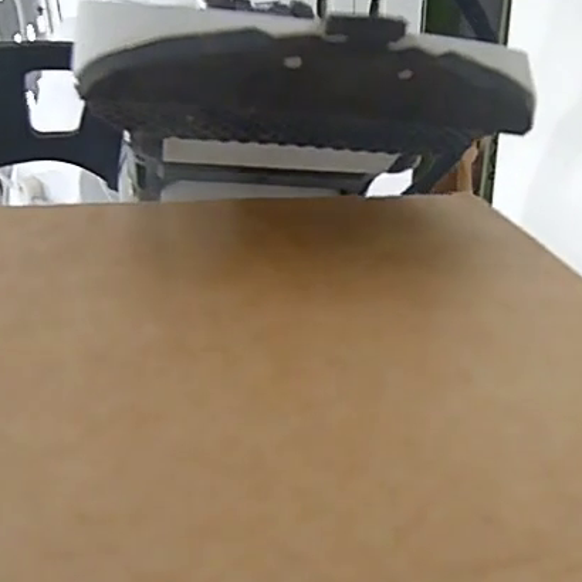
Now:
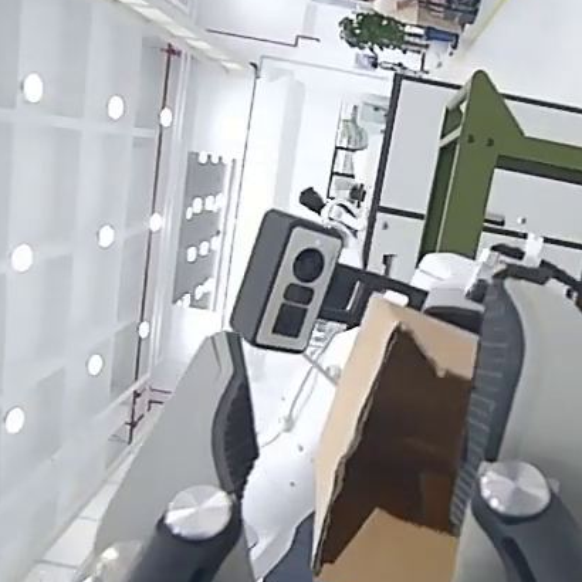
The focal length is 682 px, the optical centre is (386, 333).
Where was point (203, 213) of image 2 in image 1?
out of view
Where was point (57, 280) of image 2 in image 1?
out of view
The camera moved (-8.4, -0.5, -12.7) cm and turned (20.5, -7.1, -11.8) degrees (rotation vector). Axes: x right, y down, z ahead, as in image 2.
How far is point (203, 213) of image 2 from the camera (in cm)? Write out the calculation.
Same point in image 1: out of view, so can't triangulate
Depth ≈ 684.6 cm
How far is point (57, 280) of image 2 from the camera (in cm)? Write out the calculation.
Same point in image 1: out of view, so can't triangulate
Depth ≈ 596.3 cm
